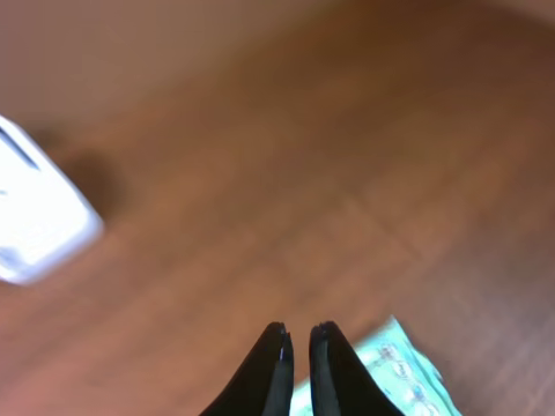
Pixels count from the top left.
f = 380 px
> To slide the white barcode scanner at [17, 220] until it touches the teal packet at [405, 374], which way, right or left, must the white barcode scanner at [17, 220] be pushed as seen in the image?
Right.
> With x increasing rightward in the image, would sorting the list [the white barcode scanner at [17, 220], the teal packet at [405, 374]] by descending x leave it unchanged?
No.
